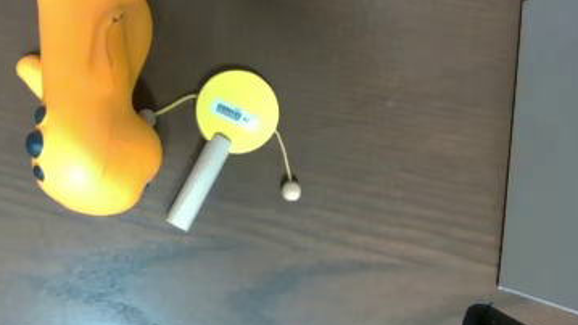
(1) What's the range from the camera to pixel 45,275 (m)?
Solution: roughly 0.292m
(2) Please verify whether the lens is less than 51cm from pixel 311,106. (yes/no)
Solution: yes
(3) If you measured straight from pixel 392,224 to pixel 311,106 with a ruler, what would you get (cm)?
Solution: roughly 8.8cm
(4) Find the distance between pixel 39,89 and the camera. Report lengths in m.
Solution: roughly 0.281m
